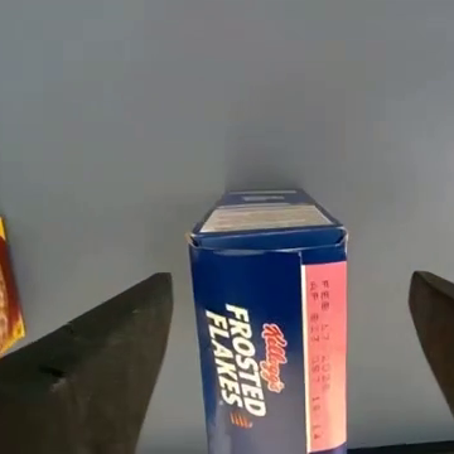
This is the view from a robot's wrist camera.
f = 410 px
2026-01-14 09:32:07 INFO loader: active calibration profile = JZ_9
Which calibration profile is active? The active calibration profile is JZ_9.
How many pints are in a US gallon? There are 8 US pints in a US gallon.
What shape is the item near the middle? A rectangular box
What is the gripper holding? The gripper doesn't appear to be holding anything.
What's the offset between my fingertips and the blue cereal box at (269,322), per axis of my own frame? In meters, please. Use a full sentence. The fingertips will meet the blue cereal box at (269,322) after a gripper-frame move of 0.01 metres to the left, 0.01 metres down and 0.00 metres back.
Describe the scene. A blue Kellogg's Frosted Flakes box with a pink printed panel is on a plain grey surface. Dark gripper fingers show at the lower left and right. Part of a red and yellow item is visible at the left edge.
